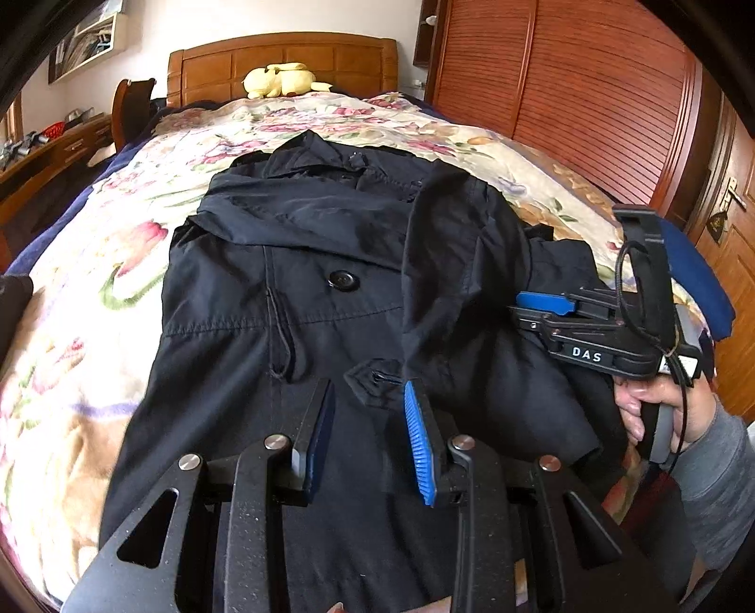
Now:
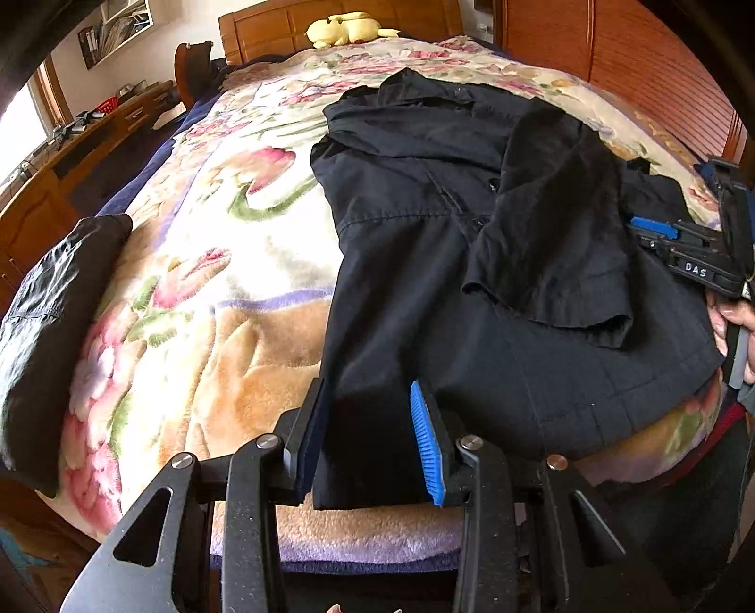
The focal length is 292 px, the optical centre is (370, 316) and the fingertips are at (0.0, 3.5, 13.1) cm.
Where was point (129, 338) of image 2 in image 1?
[14, 415]
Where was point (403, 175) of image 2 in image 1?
[236, 274]
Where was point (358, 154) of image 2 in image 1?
[208, 243]
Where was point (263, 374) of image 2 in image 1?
[78, 481]
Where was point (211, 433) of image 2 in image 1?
[51, 521]
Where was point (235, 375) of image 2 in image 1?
[63, 477]
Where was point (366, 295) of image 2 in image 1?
[151, 425]
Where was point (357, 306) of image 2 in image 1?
[144, 434]
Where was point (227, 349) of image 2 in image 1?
[62, 451]
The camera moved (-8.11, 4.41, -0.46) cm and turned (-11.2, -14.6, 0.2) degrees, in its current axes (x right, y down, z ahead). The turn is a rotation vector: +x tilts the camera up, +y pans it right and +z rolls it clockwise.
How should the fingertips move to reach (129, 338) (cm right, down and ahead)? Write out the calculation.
In image 1: (14, 415)
Lens distortion: too large to triangulate
Estimated depth ≈ 17.8 cm
Right of the camera ≈ -19.8 cm
Down from the camera ≈ 1.8 cm
From the fingertips = (right, down, depth) - fingertips = (-19.8, 1.8, 17.8) - (0.0, 3.5, 13.1) = (-19.8, -1.7, 4.7) cm
Would the fingertips close on that exact spot? no
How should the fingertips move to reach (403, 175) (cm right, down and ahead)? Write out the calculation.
In image 1: (236, 274)
Lens distortion: too large to triangulate
Estimated depth ≈ 22.9 cm
Right of the camera ≈ 2.8 cm
Down from the camera ≈ -12.1 cm
From the fingertips = (right, down, depth) - fingertips = (2.8, -12.1, 22.9) - (0.0, 3.5, 13.1) = (2.8, -15.6, 9.8) cm
Would the fingertips close on that exact spot? no
